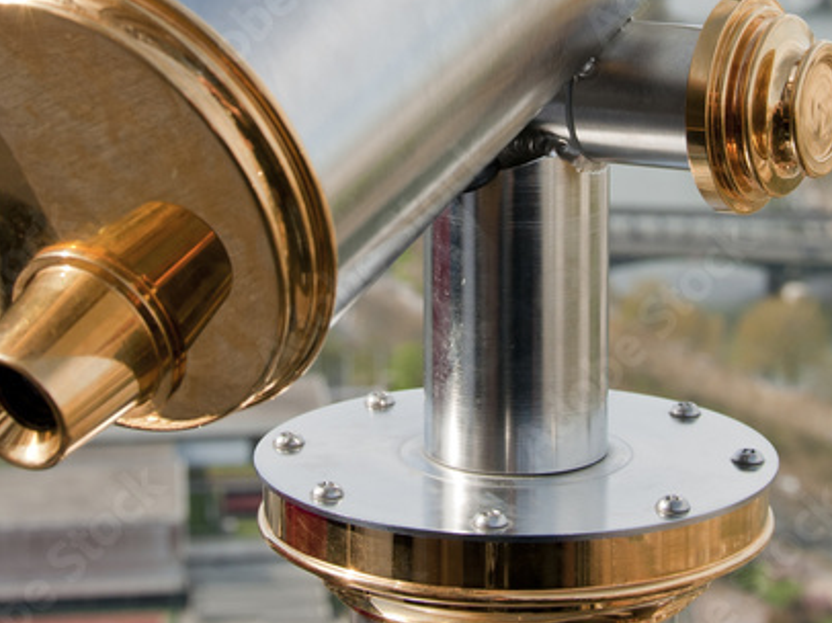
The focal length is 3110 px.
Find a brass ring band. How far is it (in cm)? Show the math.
Pixel: (513, 570)
Endpoints: (279, 554), (742, 566)
Apparent size = √((742 - 279)² + (566 - 554)²) = 463 px
Physical size ≈ 17.9 cm
Depth = focal length × physical size / apparent size = 3110 × 17.9 / 463 = 120.2 cm
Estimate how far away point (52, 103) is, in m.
1.17
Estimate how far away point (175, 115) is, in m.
1.16
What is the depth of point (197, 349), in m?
1.17
